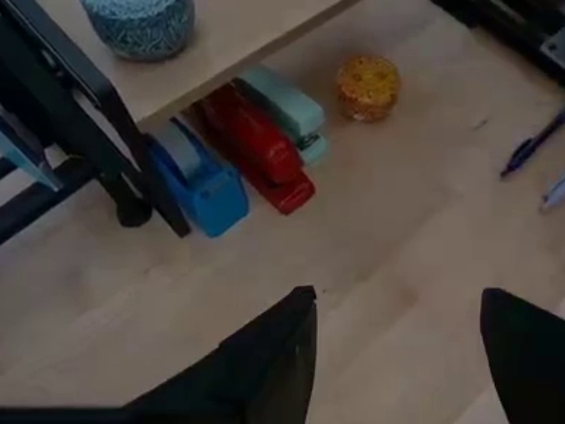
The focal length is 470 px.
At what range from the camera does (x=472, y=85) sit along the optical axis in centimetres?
49.2

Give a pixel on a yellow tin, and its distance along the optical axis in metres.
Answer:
[368,86], 0.452 metres

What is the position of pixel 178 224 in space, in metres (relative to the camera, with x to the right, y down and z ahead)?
(-0.085, 0.011, 0.409)

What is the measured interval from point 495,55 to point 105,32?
0.41 m

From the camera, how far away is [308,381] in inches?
3.65

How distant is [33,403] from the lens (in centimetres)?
37.0

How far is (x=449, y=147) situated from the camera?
0.45 m

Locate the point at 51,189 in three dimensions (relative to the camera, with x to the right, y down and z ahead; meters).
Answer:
(-0.146, -0.014, 0.322)

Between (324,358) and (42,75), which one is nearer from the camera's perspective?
(42,75)

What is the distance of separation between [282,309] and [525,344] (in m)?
0.05

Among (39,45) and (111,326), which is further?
(111,326)

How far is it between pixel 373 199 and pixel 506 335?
1.154 ft

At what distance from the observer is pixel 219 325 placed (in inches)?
15.24

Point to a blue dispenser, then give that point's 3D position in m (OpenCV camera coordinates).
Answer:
[201, 180], at (-0.064, -0.025, 0.394)

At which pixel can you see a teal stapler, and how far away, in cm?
[286, 105], 42.5 cm

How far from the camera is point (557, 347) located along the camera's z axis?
2.67 inches

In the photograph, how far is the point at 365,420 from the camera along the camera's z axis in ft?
1.12

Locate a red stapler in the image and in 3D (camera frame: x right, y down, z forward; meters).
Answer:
(256, 151), at (-0.020, -0.050, 0.401)

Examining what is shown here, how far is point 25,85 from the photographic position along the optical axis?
0.917 ft

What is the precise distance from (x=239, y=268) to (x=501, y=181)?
0.26 m

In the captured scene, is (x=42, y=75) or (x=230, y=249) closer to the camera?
(x=42, y=75)
